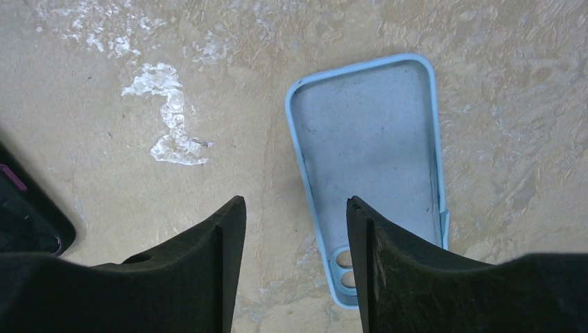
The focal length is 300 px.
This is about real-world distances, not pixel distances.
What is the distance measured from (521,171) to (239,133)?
0.166 metres

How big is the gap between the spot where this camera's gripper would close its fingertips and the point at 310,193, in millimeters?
30

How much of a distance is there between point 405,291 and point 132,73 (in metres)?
0.167

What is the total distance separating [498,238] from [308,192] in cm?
12.7

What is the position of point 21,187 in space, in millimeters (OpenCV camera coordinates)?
(-165, 9, 176)

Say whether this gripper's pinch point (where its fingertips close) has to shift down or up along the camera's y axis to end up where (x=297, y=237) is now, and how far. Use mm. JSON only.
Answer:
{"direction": "down", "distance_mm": 27}

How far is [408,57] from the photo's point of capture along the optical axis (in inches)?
5.86

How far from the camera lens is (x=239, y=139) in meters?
0.172

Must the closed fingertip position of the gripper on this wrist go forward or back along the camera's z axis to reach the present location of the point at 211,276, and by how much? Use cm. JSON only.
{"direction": "back", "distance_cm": 6.1}

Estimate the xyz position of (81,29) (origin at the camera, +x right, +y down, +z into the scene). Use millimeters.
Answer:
(-112, -73, 153)

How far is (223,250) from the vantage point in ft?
0.333

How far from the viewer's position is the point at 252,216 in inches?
7.45

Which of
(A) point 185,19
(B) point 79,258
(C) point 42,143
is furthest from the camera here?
(B) point 79,258

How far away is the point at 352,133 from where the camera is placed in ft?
0.551

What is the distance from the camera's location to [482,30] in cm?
14.9

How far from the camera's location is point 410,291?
0.210 ft

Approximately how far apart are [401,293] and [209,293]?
5.3cm

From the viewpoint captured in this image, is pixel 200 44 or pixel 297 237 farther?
pixel 297 237

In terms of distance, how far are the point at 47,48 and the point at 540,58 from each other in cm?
25.7

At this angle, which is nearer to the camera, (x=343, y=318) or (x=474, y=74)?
(x=474, y=74)

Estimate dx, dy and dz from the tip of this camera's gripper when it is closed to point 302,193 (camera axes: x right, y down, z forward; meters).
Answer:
(0.003, -0.002, 0.033)

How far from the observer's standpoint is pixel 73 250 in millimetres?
202

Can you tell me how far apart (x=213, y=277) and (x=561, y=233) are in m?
0.216

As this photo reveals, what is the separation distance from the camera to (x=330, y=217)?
18.5 centimetres

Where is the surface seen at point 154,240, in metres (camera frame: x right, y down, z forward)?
(-0.096, 0.045, 0.197)

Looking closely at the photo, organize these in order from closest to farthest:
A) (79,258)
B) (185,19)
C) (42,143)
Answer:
(185,19)
(42,143)
(79,258)
